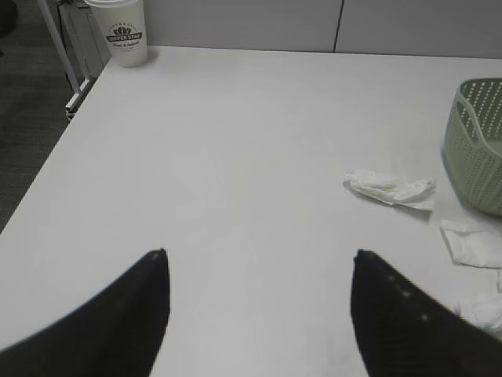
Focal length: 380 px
Along the gripper's pointing direction, the basket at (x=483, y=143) lies ahead of the fingertips by 29.1 centimetres.
Aligning the TCP with the basket requires a shift to the right.
